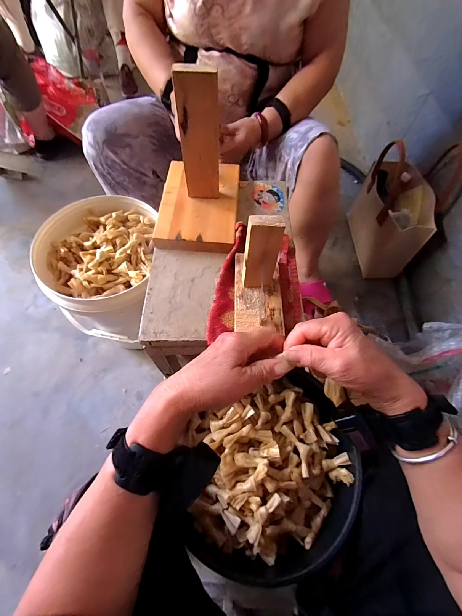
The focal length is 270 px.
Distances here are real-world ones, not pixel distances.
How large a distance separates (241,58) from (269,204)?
1.209 feet

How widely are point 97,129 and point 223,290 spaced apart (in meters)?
0.57

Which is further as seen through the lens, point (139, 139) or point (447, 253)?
point (447, 253)

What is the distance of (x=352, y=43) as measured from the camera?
145.6cm

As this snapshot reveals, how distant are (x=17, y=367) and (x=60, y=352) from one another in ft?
0.44

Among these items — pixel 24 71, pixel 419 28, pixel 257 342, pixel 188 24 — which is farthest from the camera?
pixel 24 71

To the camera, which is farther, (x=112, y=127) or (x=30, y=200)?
(x=30, y=200)

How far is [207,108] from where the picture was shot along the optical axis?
383 millimetres

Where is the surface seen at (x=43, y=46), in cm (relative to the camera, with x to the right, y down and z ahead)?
(-109.4, -152.6, 159.4)

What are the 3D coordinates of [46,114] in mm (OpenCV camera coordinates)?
(-804, -844, 1192)

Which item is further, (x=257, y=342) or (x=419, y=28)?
(x=419, y=28)

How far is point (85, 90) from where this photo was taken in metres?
1.24

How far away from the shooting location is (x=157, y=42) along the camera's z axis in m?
0.64

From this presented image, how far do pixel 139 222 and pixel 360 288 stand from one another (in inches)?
30.49

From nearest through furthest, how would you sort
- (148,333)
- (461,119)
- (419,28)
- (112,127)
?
1. (148,333)
2. (112,127)
3. (461,119)
4. (419,28)

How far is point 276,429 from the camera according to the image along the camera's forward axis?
47.2 cm

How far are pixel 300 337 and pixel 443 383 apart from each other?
24.31 inches

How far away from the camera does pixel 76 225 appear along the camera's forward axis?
2.202ft

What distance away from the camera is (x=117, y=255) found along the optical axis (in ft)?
1.99

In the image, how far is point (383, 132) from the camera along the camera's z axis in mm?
1172

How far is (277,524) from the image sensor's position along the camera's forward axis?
1.352 feet

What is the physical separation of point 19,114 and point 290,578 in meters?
1.72

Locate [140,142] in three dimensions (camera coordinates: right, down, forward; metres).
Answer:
(-0.234, -0.427, 0.703)
